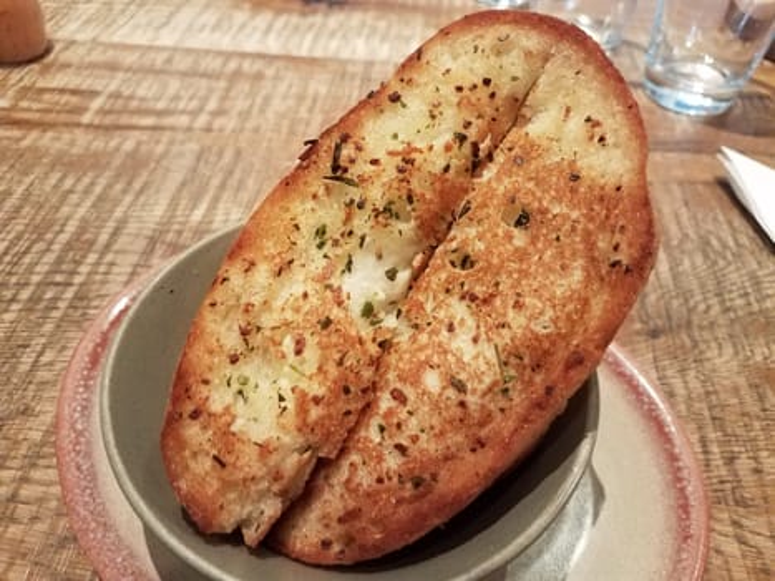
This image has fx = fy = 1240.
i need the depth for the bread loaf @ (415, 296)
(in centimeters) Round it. 31 centimeters
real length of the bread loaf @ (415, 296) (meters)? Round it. 0.15 meters
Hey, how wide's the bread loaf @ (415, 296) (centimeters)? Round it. 9 centimeters
